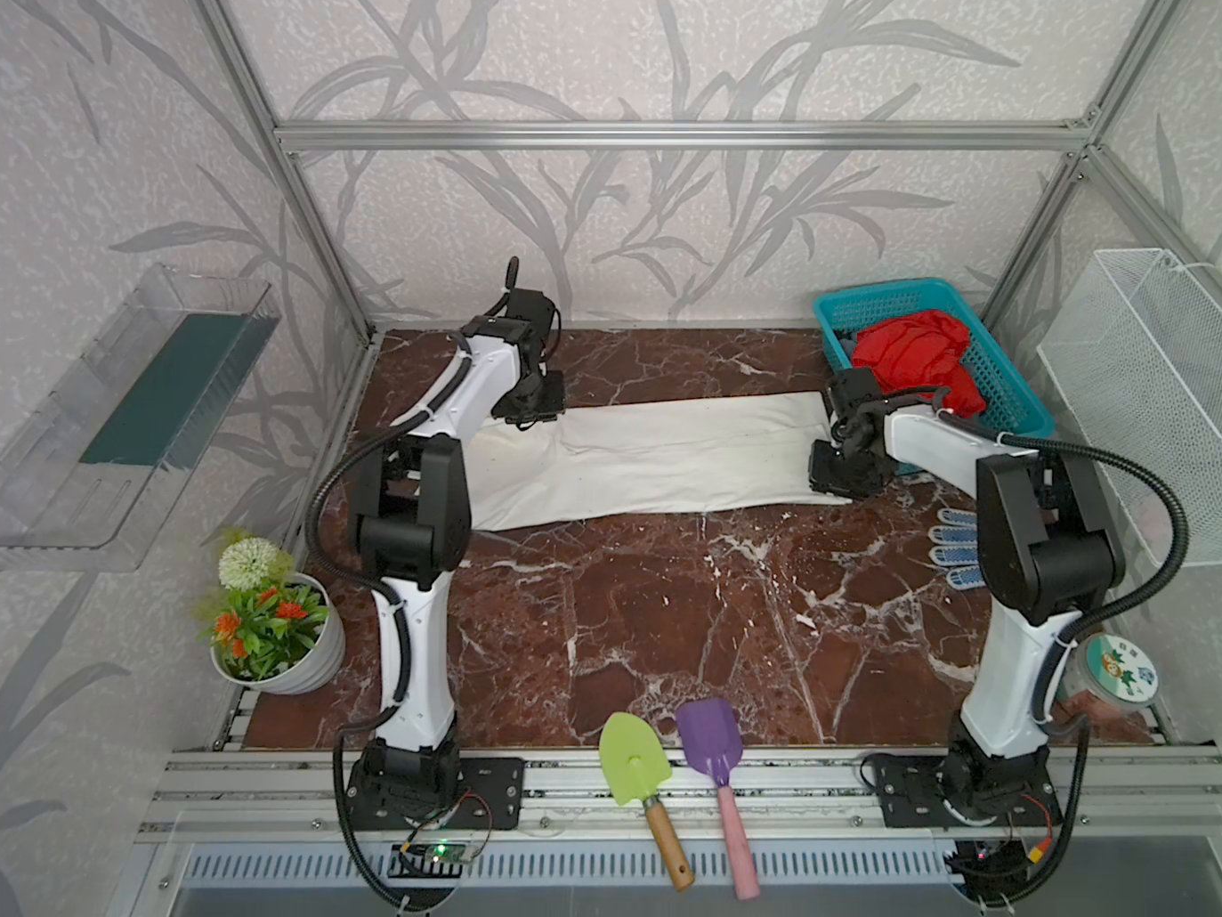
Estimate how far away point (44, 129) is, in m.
0.627
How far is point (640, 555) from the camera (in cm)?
94.8
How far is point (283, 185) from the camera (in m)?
1.006
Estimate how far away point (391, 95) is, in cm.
94.3
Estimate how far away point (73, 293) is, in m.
0.648
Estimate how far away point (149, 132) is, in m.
0.760
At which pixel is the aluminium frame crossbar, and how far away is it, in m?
(291, 137), 0.958 m
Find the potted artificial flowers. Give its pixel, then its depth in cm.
(269, 627), 71.5 cm
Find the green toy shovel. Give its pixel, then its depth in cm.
(634, 763), 75.9 cm
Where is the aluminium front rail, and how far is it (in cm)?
(201, 794), 76.5 cm
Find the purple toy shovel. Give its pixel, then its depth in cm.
(712, 734), 78.3 cm
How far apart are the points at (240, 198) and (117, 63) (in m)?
0.230
